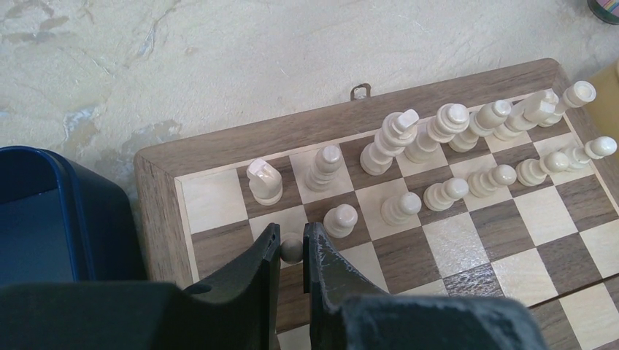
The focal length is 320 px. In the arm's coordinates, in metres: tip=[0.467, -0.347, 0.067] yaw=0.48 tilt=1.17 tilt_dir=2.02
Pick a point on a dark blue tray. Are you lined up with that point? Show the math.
Dark blue tray: pixel (67, 227)
Going straight down, the gripper lands at: (296, 237)
Gap right in the picture ≈ -0.095 m
Gap up in the picture ≈ -0.002 m
Picture right, in the arm's axes = (cos(yaw), sin(yaw)) = (cos(0.48), sin(0.48)) = (0.887, 0.462)
Picture up, in the arm's axes = (-sin(yaw), cos(yaw)) = (-0.462, 0.887)
Move = gap right × picture right + gap up × picture up = -0.095 × (0.887, 0.462) + (-0.002) × (-0.462, 0.887) = (-0.083, -0.046) m
Goal = tip + move = (0.467, -0.347) + (-0.083, -0.046) = (0.384, -0.393) m
Distance to move = √((-0.083)² + (-0.046)²) = 0.095 m
Lined up (within 0.02 m)? 0.095 ≥ 0.02, so no
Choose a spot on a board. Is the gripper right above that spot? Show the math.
Board: pixel (519, 244)
Going straight down, the gripper lands at: (296, 237)
Gap right in the picture ≈ 0.128 m
Gap up in the picture ≈ -0.003 m
Picture right, in the arm's axes = (cos(yaw), sin(yaw)) = (cos(0.48), sin(0.48)) = (0.887, 0.462)
Picture up, in the arm's axes = (-sin(yaw), cos(yaw)) = (-0.462, 0.887)
Move = gap right × picture right + gap up × picture up = 0.128 × (0.887, 0.462) + (-0.003) × (-0.462, 0.887) = (0.115, 0.056) m
Goal = tip + move = (0.467, -0.347) + (0.115, 0.056) = (0.582, -0.291) m
Distance to move = √(0.115² + 0.056²) = 0.128 m
Lined up (within 0.02 m)? 0.128 ≥ 0.02, so no
